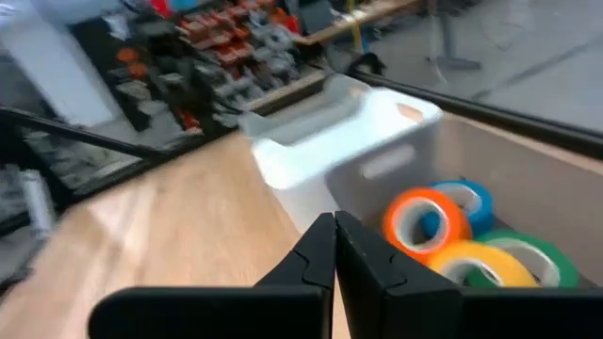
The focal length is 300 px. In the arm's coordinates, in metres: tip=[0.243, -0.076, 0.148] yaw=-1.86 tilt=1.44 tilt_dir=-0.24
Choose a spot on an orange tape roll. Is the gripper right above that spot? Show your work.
Orange tape roll: at (421, 201)
Going straight down, the gripper lands: below the image
Offset right in the image ≈ 0.058 m
Offset up in the image ≈ 0.123 m
Image right, in the arm's axes = (cos(yaw), sin(yaw)) = (cos(-1.86), sin(-1.86)) = (-0.285, -0.958)
Image up, in the arm's axes = (-sin(yaw), cos(yaw)) = (0.958, -0.285)
Move = offset right * image right + offset up * image up = 0.058 * (-0.285, -0.958) + 0.123 * (0.958, -0.285) = (0.101, -0.091) m
Target = tip + move = (0.243, -0.076) + (0.101, -0.091) = (0.344, -0.167) m
Distance to move = sqrt(0.101^2 + (-0.091)^2) = 0.136 m
Lined up (within 0.02 m)? 0.136 >= 0.02, so no
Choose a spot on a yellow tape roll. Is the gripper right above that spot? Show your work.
Yellow tape roll: at (464, 255)
Going straight down, the gripper lands: below the image
Offset right in the image ≈ 0.065 m
Offset up in the image ≈ 0.060 m
Image right, in the arm's axes = (cos(yaw), sin(yaw)) = (cos(-1.86), sin(-1.86)) = (-0.285, -0.958)
Image up, in the arm's axes = (-sin(yaw), cos(yaw)) = (0.958, -0.285)
Move = offset right * image right + offset up * image up = 0.065 * (-0.285, -0.958) + 0.060 * (0.958, -0.285) = (0.039, -0.079) m
Target = tip + move = (0.243, -0.076) + (0.039, -0.079) = (0.282, -0.155) m
Distance to move = sqrt(0.039^2 + (-0.079)^2) = 0.088 m
Lined up (within 0.02 m)? 0.088 >= 0.02, so no
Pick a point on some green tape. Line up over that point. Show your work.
Green tape: at (537, 253)
Going straight down, the gripper lands: below the image
Offset right in the image ≈ 0.114 m
Offset up in the image ≈ 0.065 m
Image right, in the arm's axes = (cos(yaw), sin(yaw)) = (cos(-1.86), sin(-1.86)) = (-0.285, -0.958)
Image up, in the arm's axes = (-sin(yaw), cos(yaw)) = (0.958, -0.285)
Move = offset right * image right + offset up * image up = 0.114 * (-0.285, -0.958) + 0.065 * (0.958, -0.285) = (0.030, -0.128) m
Target = tip + move = (0.243, -0.076) + (0.030, -0.128) = (0.273, -0.204) m
Distance to move = sqrt(0.030^2 + (-0.128)^2) = 0.131 m
Lined up to begin with (within 0.02 m)? 0.131 >= 0.02, so no
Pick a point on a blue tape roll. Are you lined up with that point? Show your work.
Blue tape roll: at (457, 188)
Going straight down, the gripper lands: below the image
Offset right in the image ≈ 0.099 m
Offset up in the image ≈ 0.154 m
Image right, in the arm's axes = (cos(yaw), sin(yaw)) = (cos(-1.86), sin(-1.86)) = (-0.285, -0.958)
Image up, in the arm's axes = (-sin(yaw), cos(yaw)) = (0.958, -0.285)
Move = offset right * image right + offset up * image up = 0.099 * (-0.285, -0.958) + 0.154 * (0.958, -0.285) = (0.119, -0.139) m
Target = tip + move = (0.243, -0.076) + (0.119, -0.139) = (0.362, -0.215) m
Distance to move = sqrt(0.119^2 + (-0.139)^2) = 0.183 m
Lined up (within 0.02 m)? 0.183 >= 0.02, so no
